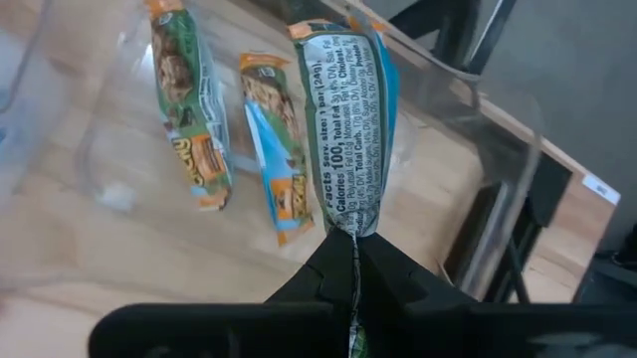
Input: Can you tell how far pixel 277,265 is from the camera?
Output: approx. 25.9 centimeters
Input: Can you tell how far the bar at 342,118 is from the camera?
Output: approx. 9.5 centimeters
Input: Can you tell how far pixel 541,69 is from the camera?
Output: approx. 109.6 centimeters
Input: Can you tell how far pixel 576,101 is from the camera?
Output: approx. 115.8 centimeters
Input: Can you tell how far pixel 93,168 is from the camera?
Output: approx. 21.2 centimeters
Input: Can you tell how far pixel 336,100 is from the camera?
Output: approx. 9.5 centimeters
